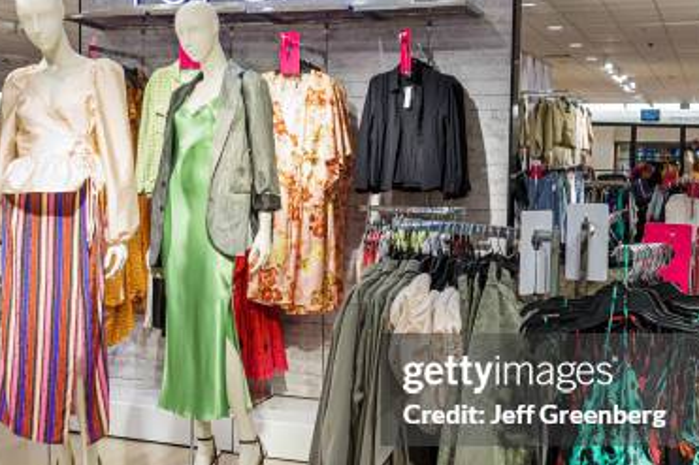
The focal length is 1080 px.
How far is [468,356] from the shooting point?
2582 mm

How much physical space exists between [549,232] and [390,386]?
55 cm

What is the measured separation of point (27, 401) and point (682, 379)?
2.06 metres

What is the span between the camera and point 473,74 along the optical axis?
5.53 metres

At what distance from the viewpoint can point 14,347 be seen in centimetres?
343

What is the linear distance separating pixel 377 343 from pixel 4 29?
1286cm

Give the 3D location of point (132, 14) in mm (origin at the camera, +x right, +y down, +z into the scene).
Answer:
(-1141, -1151, 5669)

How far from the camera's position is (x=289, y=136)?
5323 millimetres

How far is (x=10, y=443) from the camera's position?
5.67m

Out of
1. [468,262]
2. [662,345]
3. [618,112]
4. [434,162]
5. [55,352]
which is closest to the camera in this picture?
[662,345]

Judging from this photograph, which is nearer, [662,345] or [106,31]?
[662,345]

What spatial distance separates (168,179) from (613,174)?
586 cm

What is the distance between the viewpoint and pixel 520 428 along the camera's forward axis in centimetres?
251

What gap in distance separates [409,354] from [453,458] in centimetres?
27

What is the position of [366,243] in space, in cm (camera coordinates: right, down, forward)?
(6, 4, 360)

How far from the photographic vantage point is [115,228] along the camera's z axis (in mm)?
3499

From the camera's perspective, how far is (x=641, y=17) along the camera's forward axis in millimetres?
12994

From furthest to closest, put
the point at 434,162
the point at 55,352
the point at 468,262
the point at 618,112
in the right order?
the point at 618,112 → the point at 434,162 → the point at 55,352 → the point at 468,262

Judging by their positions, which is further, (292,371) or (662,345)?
(292,371)

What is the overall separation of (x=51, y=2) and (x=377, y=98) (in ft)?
7.50

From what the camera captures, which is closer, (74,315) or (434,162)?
(74,315)

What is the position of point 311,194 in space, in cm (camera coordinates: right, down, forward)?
(-19, -19, 535)

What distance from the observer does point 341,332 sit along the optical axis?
2.75 meters
